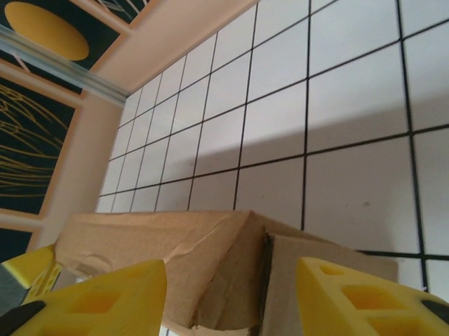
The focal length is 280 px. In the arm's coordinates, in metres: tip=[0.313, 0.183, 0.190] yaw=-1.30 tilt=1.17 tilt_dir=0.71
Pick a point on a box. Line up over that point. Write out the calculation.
Box: at (176, 245)
Going straight down, the gripper lands at: (402, 300)
Offset right in the picture ≈ -0.049 m
Offset up in the picture ≈ 0.021 m
Picture right, in the arm's axes = (cos(yaw), sin(yaw)) = (cos(-1.30), sin(-1.30)) = (0.267, -0.964)
Picture up, in the arm's axes = (-sin(yaw), cos(yaw)) = (0.964, 0.267)
Move = offset right × picture right + offset up × picture up = -0.049 × (0.267, -0.964) + 0.021 × (0.964, 0.267) = (0.007, 0.053) m
Goal = tip + move = (0.313, 0.183) + (0.007, 0.053) = (0.320, 0.236) m
Distance to move = √(0.007² + 0.053²) = 0.053 m
Lined up already (within 0.02 m)? 0.053 ≥ 0.02, so no
